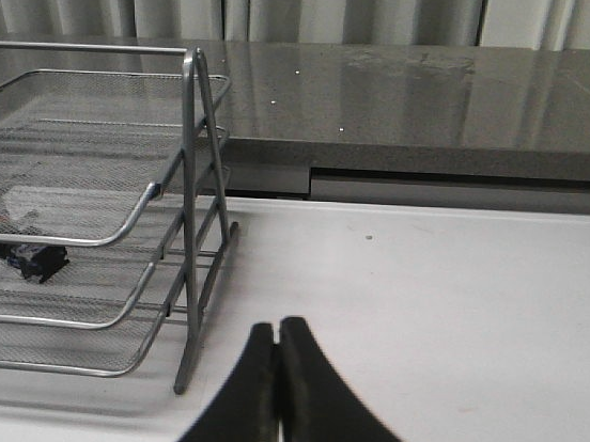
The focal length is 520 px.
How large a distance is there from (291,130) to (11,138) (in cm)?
35.7

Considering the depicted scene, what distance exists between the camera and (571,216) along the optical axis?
2.427ft

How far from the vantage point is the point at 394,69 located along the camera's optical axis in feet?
3.398

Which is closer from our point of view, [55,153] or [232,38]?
[55,153]

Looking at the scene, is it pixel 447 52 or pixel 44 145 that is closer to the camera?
pixel 44 145

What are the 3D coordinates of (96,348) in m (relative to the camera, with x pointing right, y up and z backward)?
(-0.187, -0.120, -0.492)

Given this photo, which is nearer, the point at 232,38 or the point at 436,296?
the point at 436,296

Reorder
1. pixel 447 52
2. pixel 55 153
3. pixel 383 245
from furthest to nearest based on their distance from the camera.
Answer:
pixel 447 52 > pixel 383 245 > pixel 55 153

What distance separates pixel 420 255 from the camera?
651 mm

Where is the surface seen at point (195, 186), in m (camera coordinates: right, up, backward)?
(-0.088, 0.031, -0.459)

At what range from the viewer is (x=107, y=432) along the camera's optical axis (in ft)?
1.386

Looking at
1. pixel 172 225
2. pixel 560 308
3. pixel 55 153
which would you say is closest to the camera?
pixel 172 225

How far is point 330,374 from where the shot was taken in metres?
0.088

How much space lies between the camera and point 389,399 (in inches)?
18.20

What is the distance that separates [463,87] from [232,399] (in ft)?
3.126

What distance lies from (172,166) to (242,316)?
200 millimetres

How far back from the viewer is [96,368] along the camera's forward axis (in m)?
0.423

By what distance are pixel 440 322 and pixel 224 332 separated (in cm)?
22.0

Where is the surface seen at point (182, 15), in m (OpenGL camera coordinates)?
(-0.265, 0.483, -1.229)

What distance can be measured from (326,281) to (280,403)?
51.9 cm

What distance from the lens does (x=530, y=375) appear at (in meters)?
0.492

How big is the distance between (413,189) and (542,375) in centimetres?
31.8

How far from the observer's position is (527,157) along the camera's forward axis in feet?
2.295
